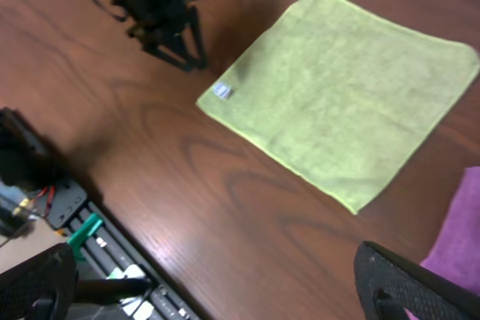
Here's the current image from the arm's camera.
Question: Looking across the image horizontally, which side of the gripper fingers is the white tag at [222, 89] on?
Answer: right

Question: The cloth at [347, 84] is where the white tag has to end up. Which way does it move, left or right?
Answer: right

